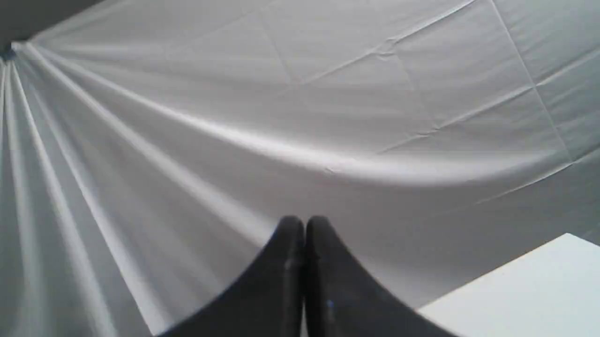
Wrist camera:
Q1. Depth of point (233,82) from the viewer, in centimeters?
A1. Roughly 135.3 cm from the viewpoint.

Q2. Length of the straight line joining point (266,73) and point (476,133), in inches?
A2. Close to 26.3 in.

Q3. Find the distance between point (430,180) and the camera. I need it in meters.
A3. It's about 1.255 m away.

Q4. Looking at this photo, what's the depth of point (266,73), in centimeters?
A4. Looks like 133.5 cm.

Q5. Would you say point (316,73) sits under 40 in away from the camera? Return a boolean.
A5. False

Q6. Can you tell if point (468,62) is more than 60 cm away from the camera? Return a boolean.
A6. True

